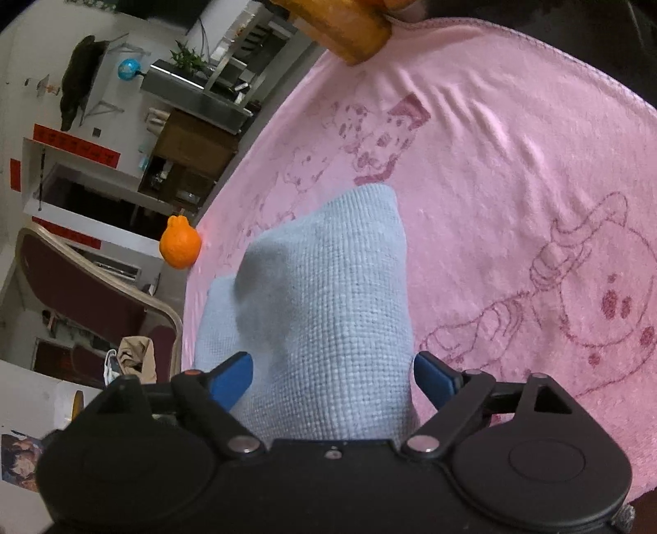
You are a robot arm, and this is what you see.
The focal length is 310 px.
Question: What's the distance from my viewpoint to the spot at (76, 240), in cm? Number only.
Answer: 275.1

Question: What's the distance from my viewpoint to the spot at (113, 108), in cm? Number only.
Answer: 172.4

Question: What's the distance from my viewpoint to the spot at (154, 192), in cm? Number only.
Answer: 224.6

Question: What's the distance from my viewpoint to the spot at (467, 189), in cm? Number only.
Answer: 17.8

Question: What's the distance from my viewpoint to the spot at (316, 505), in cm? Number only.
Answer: 4.1

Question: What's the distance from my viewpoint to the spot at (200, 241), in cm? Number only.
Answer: 61.7

